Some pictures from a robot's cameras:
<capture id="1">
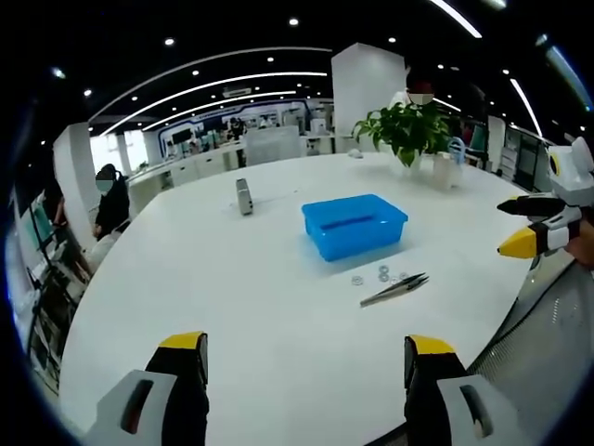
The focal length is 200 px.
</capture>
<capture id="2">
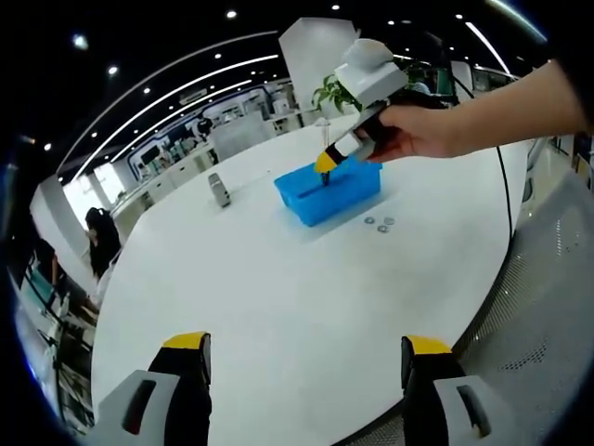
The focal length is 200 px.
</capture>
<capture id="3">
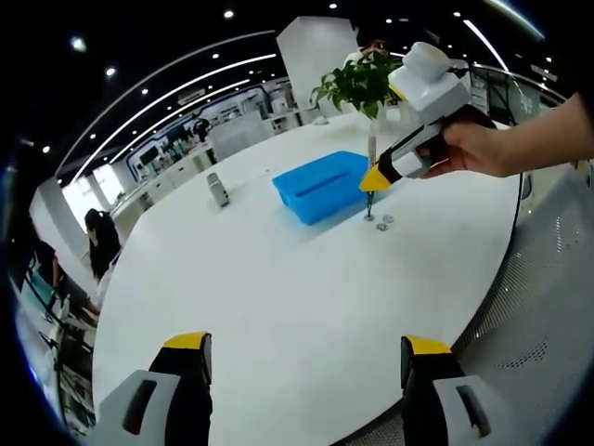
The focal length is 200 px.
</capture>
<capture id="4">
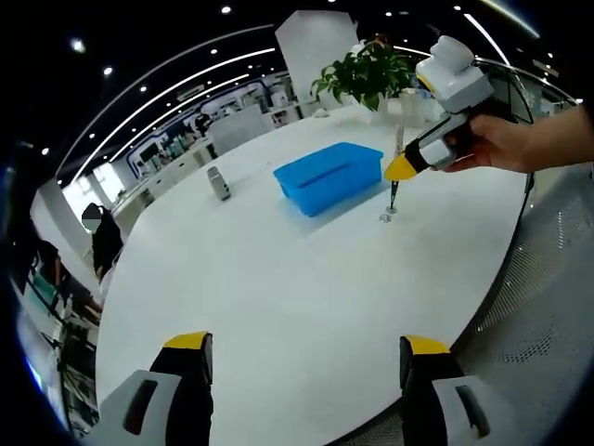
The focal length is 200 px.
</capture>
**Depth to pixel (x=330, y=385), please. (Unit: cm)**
13.5 centimetres

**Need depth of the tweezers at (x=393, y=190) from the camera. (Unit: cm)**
24.2 centimetres

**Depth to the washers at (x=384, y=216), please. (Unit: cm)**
26.0 centimetres

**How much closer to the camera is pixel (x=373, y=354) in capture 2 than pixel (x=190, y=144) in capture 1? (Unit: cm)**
383.5 centimetres

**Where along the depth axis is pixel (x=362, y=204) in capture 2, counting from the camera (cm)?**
32.1 centimetres

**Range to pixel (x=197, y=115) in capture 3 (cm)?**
371.8 centimetres

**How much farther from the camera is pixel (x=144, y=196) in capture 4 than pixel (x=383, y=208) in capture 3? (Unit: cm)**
208.2 centimetres

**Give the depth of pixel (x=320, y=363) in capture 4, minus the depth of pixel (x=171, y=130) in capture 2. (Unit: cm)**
-341.0 centimetres

